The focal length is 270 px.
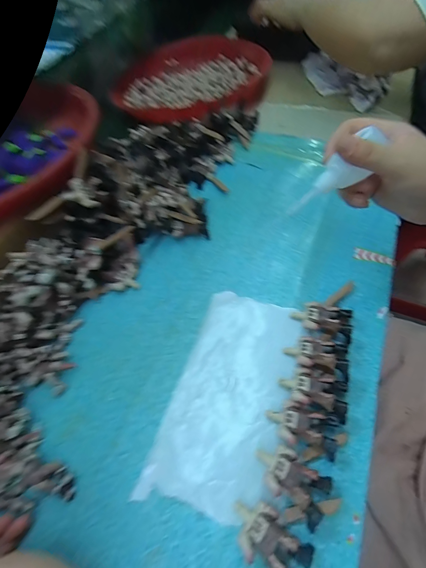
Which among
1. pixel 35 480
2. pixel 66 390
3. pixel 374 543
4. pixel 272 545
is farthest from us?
pixel 374 543

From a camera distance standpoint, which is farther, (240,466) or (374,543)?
(374,543)

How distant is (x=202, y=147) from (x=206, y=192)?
0.088m

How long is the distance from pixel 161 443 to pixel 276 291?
0.196 meters

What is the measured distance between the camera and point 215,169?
419mm

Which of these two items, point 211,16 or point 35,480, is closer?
point 35,480

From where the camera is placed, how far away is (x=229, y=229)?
37.1 cm

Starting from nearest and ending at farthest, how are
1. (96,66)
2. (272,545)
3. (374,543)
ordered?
(272,545) < (374,543) < (96,66)

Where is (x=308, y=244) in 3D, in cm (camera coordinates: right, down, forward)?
(12.2, -5.0, 35.1)

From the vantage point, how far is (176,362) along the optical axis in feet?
0.933

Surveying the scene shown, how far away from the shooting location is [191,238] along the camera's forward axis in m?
0.366

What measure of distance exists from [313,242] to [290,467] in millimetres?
249

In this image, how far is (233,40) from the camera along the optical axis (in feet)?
1.856

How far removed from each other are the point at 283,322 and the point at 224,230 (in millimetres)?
148

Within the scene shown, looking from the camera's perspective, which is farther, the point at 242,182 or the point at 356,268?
the point at 242,182

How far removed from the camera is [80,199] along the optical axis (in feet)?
1.017

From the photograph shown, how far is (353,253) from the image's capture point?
339 millimetres

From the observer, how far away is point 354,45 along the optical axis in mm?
435

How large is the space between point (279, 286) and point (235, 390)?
13.0 cm

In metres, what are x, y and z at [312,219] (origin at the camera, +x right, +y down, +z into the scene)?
(0.135, -0.087, 0.370)

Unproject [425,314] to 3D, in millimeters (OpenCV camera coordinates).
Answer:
(716, 102, 925)

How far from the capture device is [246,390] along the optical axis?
0.267 metres

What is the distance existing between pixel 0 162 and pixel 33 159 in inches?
1.53
